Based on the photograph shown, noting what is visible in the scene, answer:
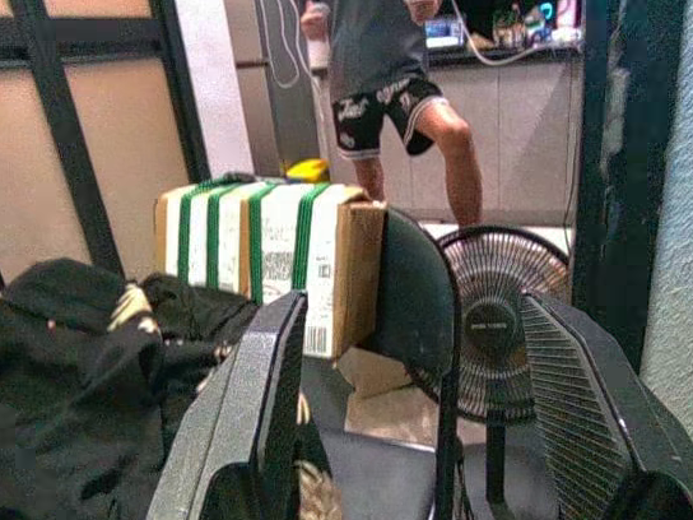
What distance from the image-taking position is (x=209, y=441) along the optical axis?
0.073m

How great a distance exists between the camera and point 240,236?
0.530 m

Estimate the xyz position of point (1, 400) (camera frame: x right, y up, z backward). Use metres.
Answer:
(-0.258, -0.105, -0.399)

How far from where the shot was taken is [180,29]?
115.6 centimetres

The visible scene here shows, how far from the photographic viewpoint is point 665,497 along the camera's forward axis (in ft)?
0.219

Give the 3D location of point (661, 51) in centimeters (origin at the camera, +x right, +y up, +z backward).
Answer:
(13.4, 8.9, -21.2)

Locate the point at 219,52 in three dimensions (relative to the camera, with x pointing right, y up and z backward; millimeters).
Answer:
(-316, 516, -1275)

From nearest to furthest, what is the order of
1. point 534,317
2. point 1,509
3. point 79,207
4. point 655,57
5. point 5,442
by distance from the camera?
point 534,317
point 655,57
point 1,509
point 5,442
point 79,207

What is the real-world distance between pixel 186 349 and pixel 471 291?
0.501 meters

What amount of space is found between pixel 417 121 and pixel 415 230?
840 mm

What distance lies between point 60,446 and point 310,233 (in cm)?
25.8

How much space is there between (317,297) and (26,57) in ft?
2.522

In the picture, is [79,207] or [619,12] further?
[79,207]

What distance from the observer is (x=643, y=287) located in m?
0.255

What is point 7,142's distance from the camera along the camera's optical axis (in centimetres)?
88.6

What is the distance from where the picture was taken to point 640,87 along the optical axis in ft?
0.731

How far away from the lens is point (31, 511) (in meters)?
0.301

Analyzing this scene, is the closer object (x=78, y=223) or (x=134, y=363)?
(x=134, y=363)

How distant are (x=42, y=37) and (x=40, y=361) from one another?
0.750m

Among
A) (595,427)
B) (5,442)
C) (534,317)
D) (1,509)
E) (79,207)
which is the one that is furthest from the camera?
(79,207)

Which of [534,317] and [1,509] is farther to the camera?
[1,509]

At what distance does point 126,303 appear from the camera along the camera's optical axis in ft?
1.494

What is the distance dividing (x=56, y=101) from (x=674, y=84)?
101.8 cm
